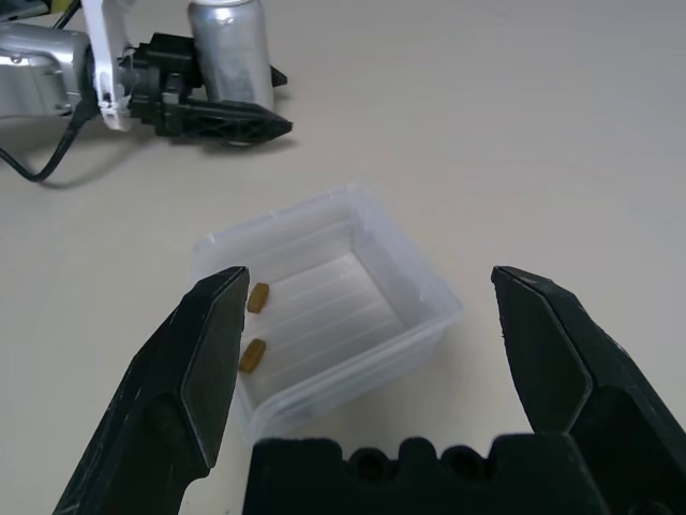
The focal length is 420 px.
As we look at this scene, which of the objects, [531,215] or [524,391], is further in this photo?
[531,215]

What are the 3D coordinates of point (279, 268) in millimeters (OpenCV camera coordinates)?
(-35, 8, 258)

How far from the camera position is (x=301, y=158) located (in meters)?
0.35

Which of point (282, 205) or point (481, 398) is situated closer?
point (481, 398)

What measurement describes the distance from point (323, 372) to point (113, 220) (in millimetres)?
202

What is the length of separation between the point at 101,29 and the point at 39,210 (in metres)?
0.14

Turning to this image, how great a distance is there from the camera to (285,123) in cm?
32.9

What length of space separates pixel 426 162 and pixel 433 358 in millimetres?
176

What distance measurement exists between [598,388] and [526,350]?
0.03 meters

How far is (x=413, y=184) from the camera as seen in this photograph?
317mm

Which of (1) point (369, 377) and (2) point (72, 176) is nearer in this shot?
(1) point (369, 377)

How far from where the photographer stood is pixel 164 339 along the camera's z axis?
0.282ft

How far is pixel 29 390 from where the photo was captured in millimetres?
211

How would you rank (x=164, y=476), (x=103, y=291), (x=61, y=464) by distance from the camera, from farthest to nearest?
(x=103, y=291) → (x=61, y=464) → (x=164, y=476)

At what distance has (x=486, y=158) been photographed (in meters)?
0.34

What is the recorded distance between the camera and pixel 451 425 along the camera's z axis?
0.628ft

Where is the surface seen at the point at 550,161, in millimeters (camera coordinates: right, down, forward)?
(169, -74, 330)

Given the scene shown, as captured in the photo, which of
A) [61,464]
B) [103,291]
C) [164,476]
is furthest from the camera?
[103,291]

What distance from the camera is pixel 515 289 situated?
111 millimetres

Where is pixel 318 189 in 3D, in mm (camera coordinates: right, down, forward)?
(-13, -50, 319)

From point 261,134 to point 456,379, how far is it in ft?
0.75

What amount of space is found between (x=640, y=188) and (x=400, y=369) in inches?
9.19

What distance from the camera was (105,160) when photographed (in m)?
0.36
